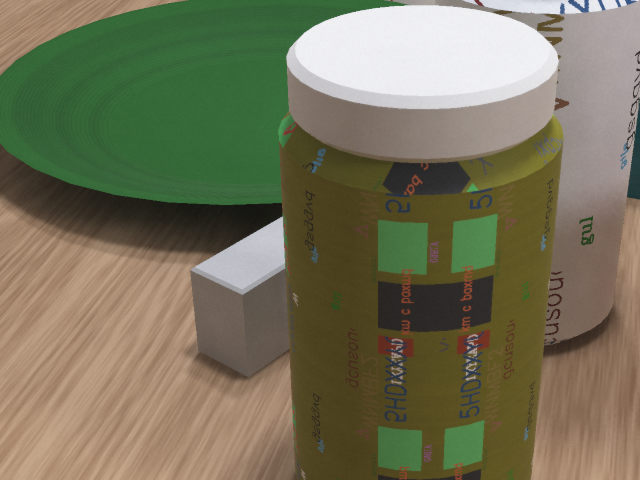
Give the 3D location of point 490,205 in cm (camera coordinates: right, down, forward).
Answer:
(3.6, -0.7, 23.0)

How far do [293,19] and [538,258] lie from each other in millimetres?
375

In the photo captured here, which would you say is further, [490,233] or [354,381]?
[354,381]

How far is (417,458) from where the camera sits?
0.262 meters

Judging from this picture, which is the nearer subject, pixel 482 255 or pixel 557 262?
pixel 482 255

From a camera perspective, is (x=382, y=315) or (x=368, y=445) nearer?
(x=382, y=315)

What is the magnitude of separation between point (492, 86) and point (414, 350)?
6.2 centimetres

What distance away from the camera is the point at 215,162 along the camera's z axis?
18.62 inches

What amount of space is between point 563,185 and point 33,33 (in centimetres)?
40.4

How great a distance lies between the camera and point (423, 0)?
23.37 inches

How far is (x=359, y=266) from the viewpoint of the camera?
239mm

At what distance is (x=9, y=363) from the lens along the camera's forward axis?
14.12 inches

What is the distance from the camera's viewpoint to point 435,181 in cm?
22.7

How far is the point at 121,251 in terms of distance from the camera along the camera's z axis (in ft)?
1.373

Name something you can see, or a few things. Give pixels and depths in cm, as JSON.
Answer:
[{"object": "jar", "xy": [418, 242], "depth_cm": 23.2}]

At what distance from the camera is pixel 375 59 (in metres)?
0.238

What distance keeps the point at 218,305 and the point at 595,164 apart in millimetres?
122

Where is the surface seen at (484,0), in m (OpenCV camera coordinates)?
(0.045, -0.066, 0.303)
